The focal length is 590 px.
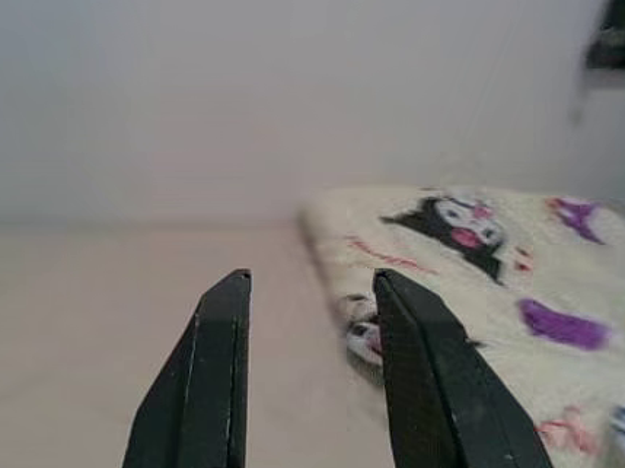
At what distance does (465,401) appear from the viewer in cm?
7.8

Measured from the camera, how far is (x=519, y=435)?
2.95 inches

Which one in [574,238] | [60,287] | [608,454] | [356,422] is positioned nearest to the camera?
[608,454]

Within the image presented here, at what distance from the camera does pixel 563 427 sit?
61.8cm

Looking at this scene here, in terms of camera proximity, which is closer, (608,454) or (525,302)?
(608,454)

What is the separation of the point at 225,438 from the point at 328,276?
871mm

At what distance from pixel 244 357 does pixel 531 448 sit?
38 mm

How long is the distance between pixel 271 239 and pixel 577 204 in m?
0.588

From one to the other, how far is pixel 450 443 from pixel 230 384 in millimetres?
28

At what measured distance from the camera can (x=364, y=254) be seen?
3.056 ft

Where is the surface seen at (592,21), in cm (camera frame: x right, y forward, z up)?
(52.3, 113.4, 40.0)

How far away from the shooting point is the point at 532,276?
3.204 feet

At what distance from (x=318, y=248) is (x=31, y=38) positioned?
58.4 centimetres

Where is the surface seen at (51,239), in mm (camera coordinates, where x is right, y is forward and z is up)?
(-448, 972, -10)

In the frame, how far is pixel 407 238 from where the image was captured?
99.3cm

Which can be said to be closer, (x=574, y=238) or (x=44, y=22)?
(x=44, y=22)

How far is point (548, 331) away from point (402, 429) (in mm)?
793

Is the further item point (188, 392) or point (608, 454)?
point (608, 454)

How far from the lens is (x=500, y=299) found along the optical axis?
86.8cm

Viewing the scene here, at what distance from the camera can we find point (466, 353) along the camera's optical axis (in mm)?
85

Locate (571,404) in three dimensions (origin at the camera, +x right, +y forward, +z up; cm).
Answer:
(26.6, 63.5, -17.5)

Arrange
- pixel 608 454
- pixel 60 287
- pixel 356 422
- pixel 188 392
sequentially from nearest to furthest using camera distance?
pixel 188 392
pixel 608 454
pixel 356 422
pixel 60 287

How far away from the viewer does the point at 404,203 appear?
3.518ft
